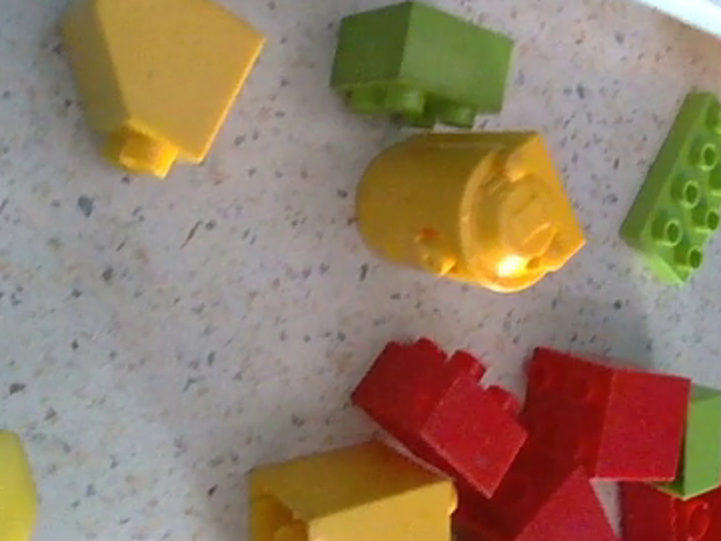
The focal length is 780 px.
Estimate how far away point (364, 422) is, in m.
0.209
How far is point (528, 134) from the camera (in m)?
0.177
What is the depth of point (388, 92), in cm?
18.3
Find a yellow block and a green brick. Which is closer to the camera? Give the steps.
Yellow block: pixel (160, 58), depth ≈ 14.3 cm
Green brick: pixel (676, 214), depth ≈ 26.7 cm
Depths: 14.3 < 26.7
Closer to the camera: yellow block
